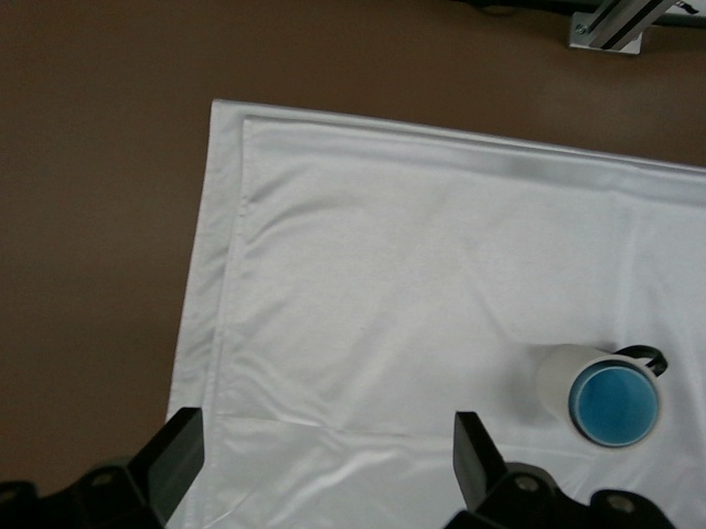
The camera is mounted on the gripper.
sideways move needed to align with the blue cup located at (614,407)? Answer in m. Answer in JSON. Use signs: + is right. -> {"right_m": 0.261}
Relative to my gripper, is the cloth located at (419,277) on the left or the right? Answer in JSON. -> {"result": "right"}
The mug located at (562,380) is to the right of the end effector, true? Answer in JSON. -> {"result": true}
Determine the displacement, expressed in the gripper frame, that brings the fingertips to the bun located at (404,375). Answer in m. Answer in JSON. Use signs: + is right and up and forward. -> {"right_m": null, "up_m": null, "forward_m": null}
